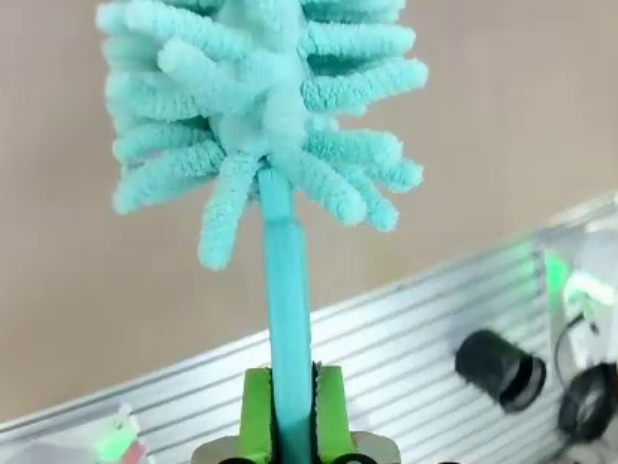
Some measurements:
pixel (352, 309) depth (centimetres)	63
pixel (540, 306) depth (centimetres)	74
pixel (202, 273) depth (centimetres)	43
